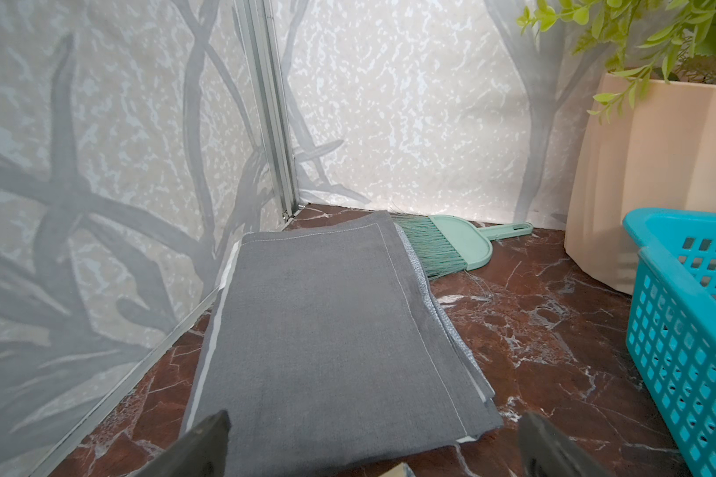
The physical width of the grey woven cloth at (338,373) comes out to 8.0 inches.
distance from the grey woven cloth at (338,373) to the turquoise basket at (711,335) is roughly 8.3 inches
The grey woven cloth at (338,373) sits 8.9 inches from the camera.
